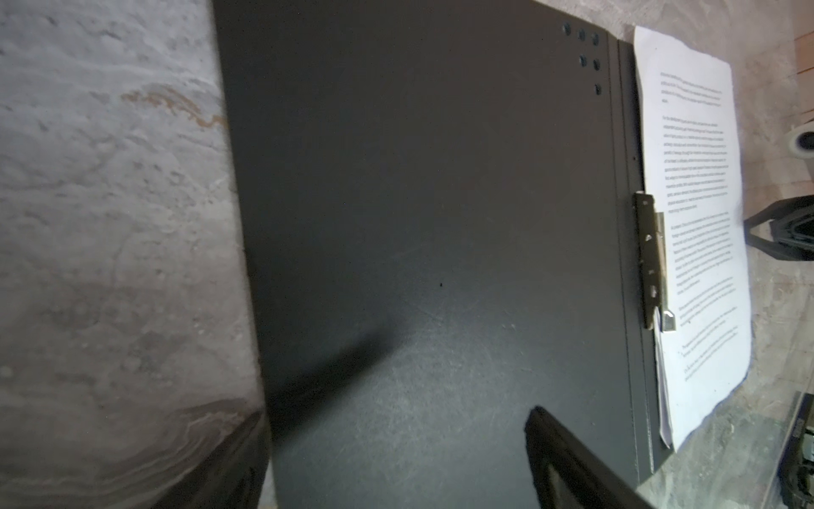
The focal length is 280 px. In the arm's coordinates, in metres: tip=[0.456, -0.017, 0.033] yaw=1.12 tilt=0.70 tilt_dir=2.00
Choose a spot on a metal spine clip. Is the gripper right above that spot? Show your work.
Metal spine clip: pixel (651, 219)
Spot straight below the gripper: (368, 401)
Error right in the picture ~ 0.232 m
Error up in the picture ~ 0.088 m
Picture right, in the arm's axes = (cos(yaw), sin(yaw)) = (cos(1.12), sin(1.12)) = (0.436, 0.900)
Picture up, in the arm's axes = (-sin(yaw), cos(yaw)) = (-0.900, 0.436)
Move = error right * picture right + error up * picture up = 0.232 * (0.436, 0.900) + 0.088 * (-0.900, 0.436) = (0.022, 0.247) m
New position = tip + move = (0.456, -0.017) + (0.022, 0.247) = (0.478, 0.230) m
Distance to move = sqrt(0.022**2 + 0.247**2) = 0.248 m
Lined up (within 0.02 m)? 0.248 >= 0.02, so no
